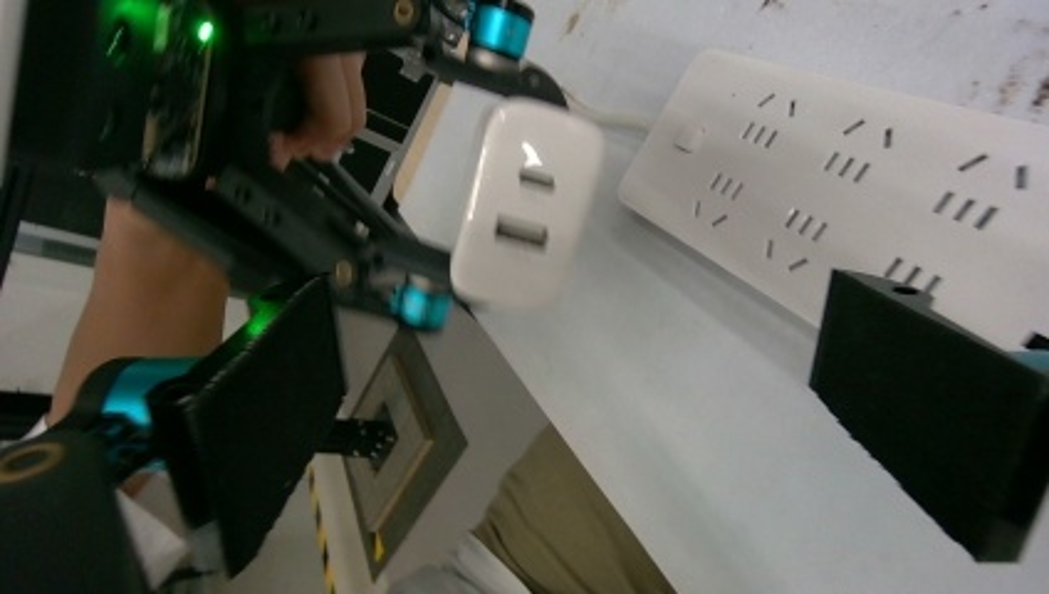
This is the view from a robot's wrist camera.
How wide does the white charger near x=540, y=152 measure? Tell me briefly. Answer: To fit around the white charger near x=540, y=152, the fingers should spread 0.030 metres.
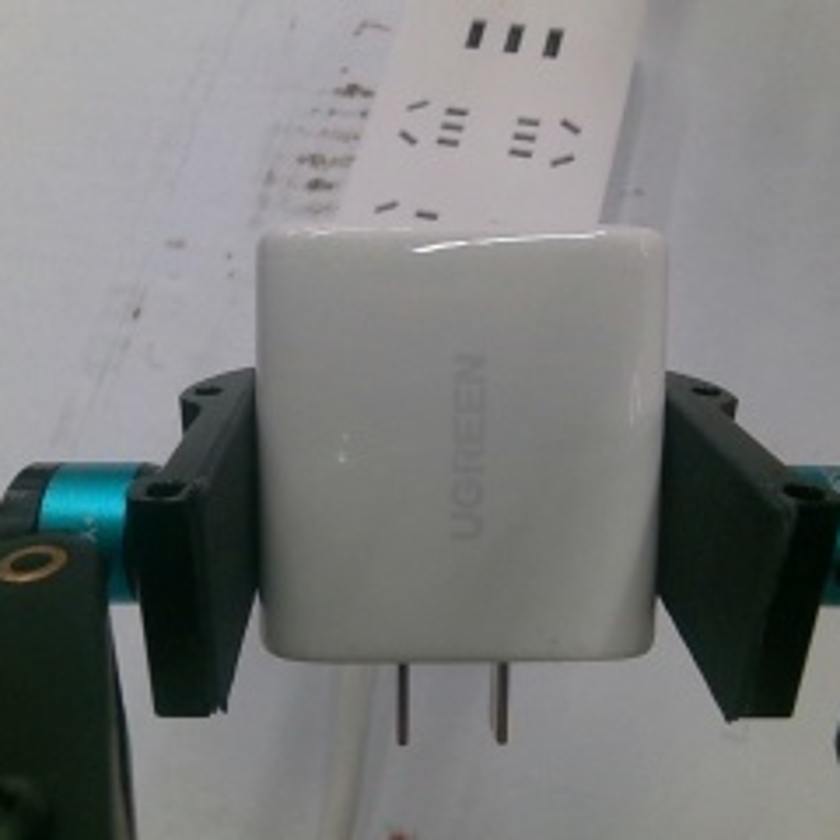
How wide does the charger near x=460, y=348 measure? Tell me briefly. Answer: To fit around the charger near x=460, y=348, the fingers should spread 0.050 metres.
